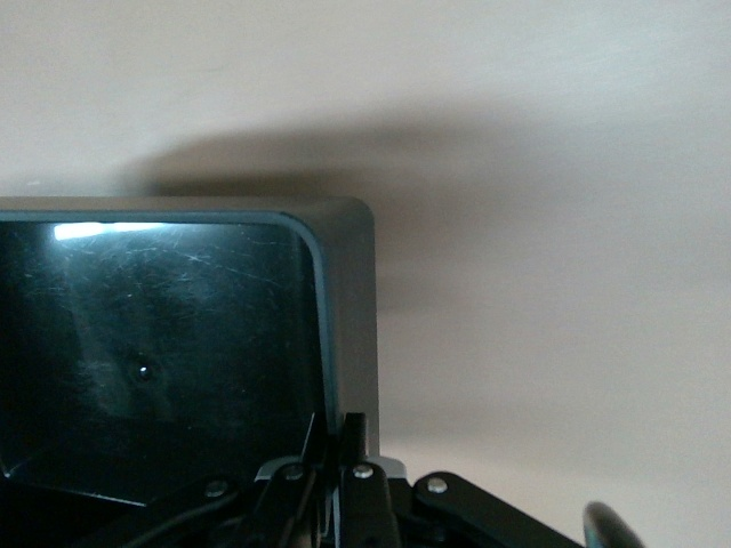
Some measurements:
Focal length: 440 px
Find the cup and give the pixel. I don't see the cup anywhere in the frame.
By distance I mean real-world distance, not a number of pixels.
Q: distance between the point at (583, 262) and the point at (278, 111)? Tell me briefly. Somewhere around 22.3 cm.
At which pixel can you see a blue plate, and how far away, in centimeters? I can't answer that: there isn't a blue plate in the photo.
